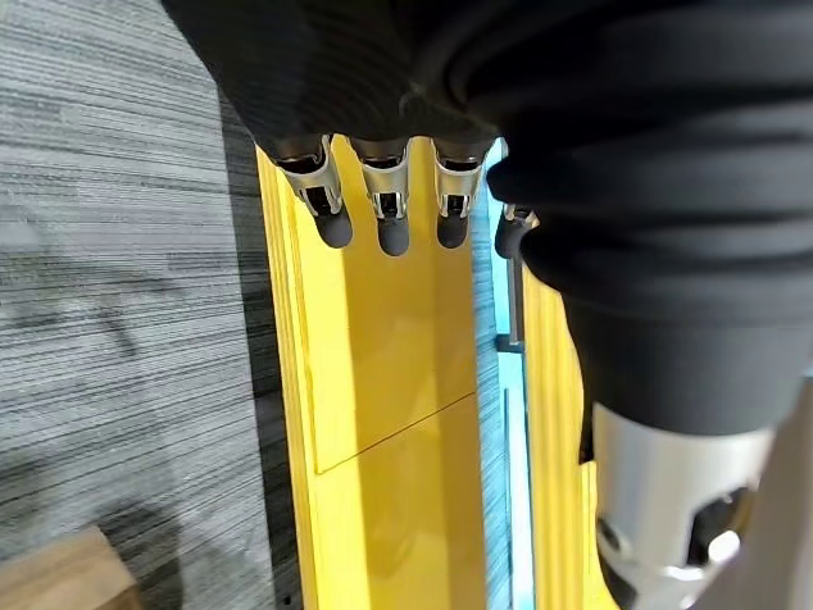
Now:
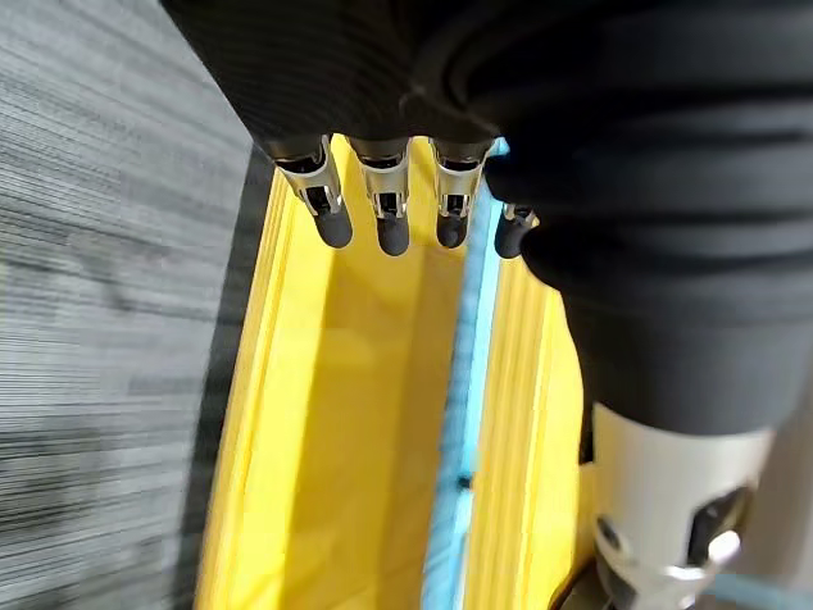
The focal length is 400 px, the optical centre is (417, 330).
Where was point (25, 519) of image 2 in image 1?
[111, 389]
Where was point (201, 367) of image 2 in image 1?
[229, 242]
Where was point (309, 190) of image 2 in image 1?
on the gripper
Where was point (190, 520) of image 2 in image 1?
[260, 385]
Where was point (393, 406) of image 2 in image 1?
[423, 253]
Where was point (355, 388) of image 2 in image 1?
hidden
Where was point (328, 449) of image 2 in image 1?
[370, 292]
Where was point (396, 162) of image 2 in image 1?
on the gripper
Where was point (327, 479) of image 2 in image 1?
[376, 321]
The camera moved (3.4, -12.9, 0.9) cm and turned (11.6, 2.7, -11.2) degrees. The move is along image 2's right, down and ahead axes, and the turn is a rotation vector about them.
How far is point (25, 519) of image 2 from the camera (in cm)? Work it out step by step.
Same point in image 1: (111, 389)
Lens distortion: small
Corrected for the turn = (111, 389) rotated by (-11.6, -2.7, 11.2) degrees = (53, 410)
Shift in y = 410 - 519 = -109 px
Pixels from centre = 410 - 330 = 80 px
Depth = (focal length * move down - pixels from centre * move ahead) / shift = (400 * (-12.9) - 80 * 0.9) / (-109) = (-5160 - 72) / (-109) = -5232 / (-109) = 48.0 cm
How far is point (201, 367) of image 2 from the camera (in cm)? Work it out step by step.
Same point in image 1: (229, 242)
Lens distortion: small
Corrected for the turn = (229, 242) rotated by (-11.6, -2.7, 11.2) degrees = (225, 287)
Shift in y = 287 - 367 = -80 px
Pixels from centre = 287 - 330 = -43 px
Depth = (focal length * move down - pixels from centre * move ahead) / shift = (400 * (-12.9) - (-43) * 0.9) / (-80) = (-5160 - (-38.7)) / (-80) = -5121.3 / (-80) = 64.0 cm
